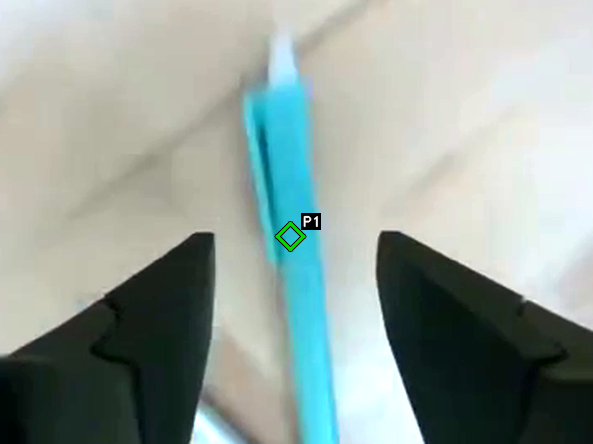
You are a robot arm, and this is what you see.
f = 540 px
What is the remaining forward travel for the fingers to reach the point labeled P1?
8 millimeters

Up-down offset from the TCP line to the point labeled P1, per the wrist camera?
up 1 millimeter

